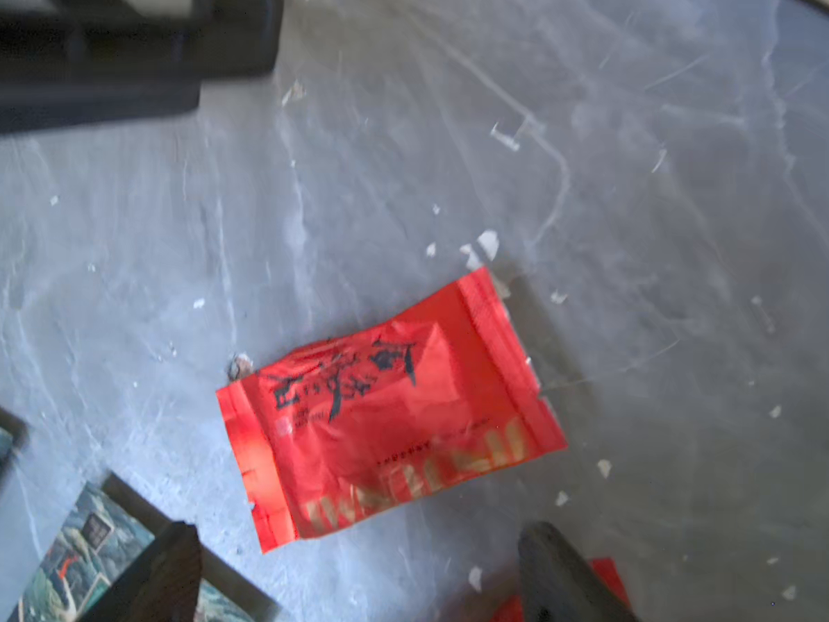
Let me know the length of the red sachet at pixel [409, 407].
(A) 451 millimeters
(B) 100 millimeters
(C) 212 millimeters
Answer:
(B) 100 millimeters
